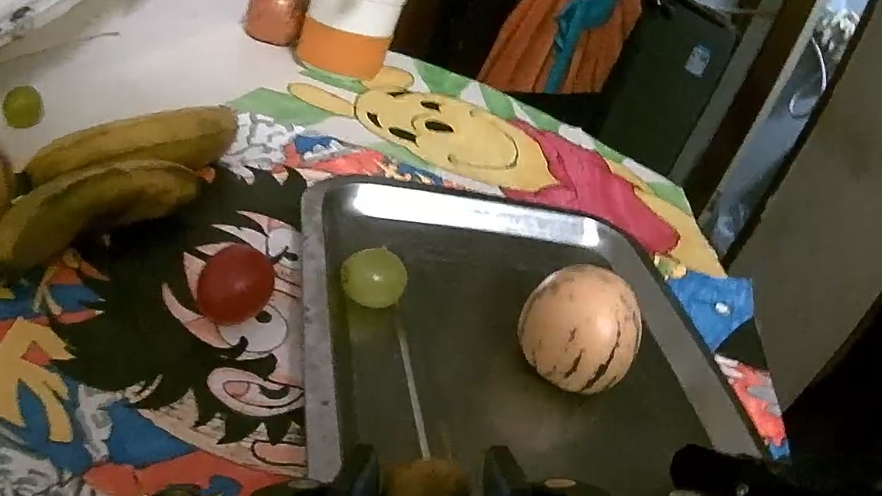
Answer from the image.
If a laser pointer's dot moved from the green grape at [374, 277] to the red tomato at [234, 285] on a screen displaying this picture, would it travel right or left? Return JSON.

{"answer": "left"}

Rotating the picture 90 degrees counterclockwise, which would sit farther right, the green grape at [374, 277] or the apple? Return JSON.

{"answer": "the green grape"}

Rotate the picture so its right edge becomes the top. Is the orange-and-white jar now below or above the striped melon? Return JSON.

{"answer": "below"}

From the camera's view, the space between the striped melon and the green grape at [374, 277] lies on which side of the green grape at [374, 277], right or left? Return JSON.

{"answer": "right"}

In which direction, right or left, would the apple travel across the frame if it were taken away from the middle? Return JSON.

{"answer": "left"}

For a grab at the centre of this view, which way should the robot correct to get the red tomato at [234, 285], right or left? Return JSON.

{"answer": "left"}

